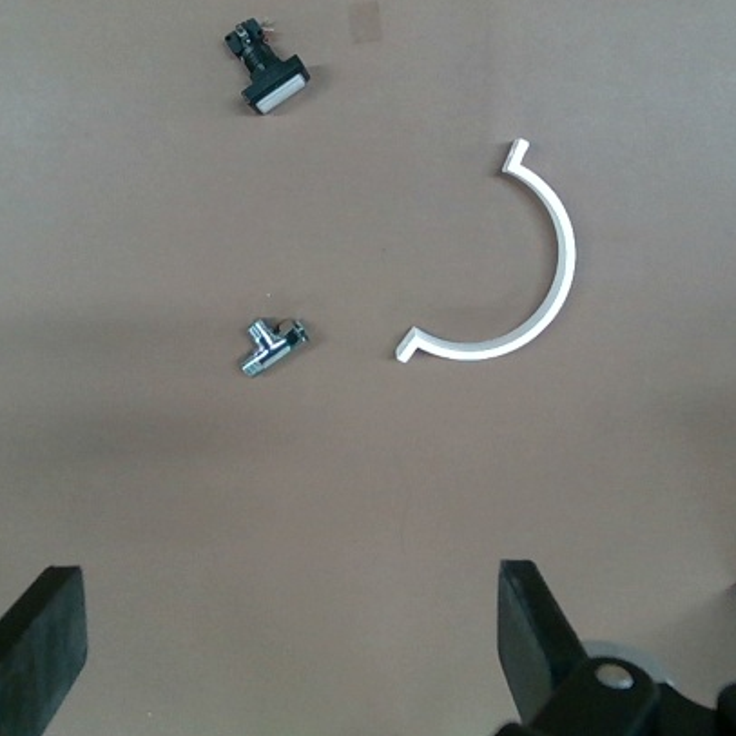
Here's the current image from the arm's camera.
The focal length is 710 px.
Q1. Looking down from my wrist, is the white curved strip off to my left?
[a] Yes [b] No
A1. b

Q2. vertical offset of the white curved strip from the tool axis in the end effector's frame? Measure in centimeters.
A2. 0.6 centimeters up

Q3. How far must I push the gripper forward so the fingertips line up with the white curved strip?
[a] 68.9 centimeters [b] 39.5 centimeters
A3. b

